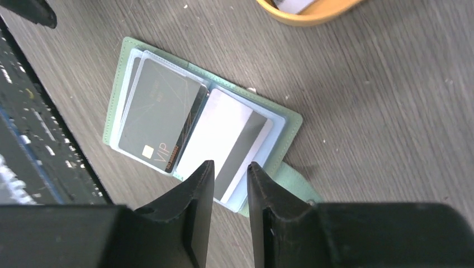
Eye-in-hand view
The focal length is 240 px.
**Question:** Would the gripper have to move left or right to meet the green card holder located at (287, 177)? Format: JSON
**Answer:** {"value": "right"}

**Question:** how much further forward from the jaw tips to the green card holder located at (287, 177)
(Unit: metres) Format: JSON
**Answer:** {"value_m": 0.021}

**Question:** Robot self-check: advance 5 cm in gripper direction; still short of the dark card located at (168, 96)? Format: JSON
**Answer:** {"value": true}

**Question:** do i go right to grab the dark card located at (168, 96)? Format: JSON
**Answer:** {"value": false}

